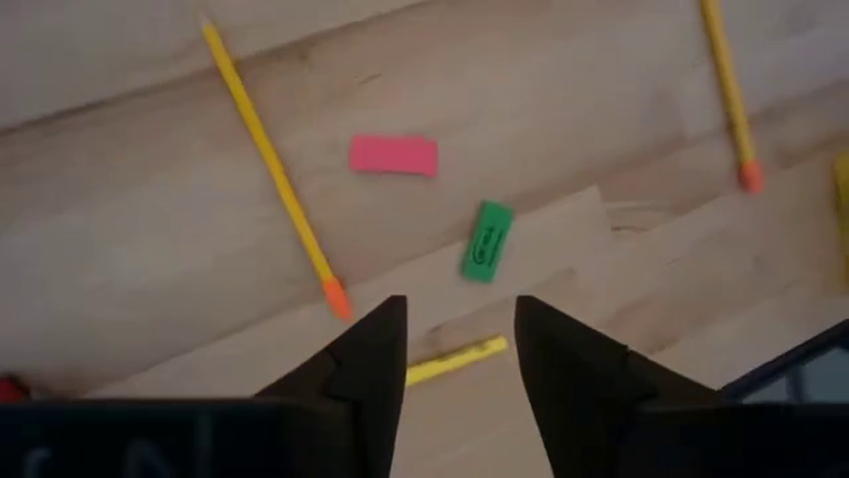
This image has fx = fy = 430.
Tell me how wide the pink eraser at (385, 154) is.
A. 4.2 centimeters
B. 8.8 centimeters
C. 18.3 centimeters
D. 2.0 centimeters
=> D.
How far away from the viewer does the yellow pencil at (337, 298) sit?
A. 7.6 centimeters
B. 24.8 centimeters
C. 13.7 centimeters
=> B.
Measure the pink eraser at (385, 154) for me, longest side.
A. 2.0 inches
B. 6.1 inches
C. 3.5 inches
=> A.
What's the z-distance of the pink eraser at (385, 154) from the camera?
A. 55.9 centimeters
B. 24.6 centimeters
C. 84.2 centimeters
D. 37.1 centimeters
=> B.
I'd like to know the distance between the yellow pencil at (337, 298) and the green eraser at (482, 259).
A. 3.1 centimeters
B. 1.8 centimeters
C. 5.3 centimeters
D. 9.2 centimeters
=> D.
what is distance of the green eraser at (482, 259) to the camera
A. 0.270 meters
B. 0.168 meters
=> A.
